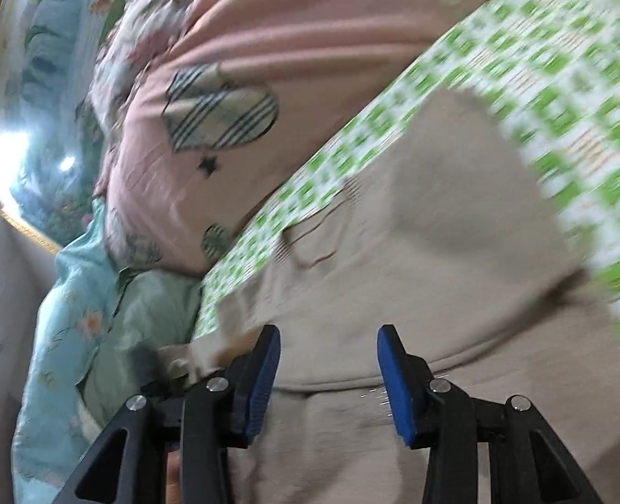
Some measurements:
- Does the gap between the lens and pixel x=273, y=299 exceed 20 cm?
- yes
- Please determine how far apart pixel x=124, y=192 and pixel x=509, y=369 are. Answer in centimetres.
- Straight line: 73.2 cm.
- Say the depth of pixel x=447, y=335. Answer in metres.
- The depth is 0.165 m.
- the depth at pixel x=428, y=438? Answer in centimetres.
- Its depth is about 6.1 cm.
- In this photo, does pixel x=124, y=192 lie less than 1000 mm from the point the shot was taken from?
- yes
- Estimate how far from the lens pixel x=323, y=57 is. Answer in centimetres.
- Pixel x=323, y=57 sits about 33.3 cm away.
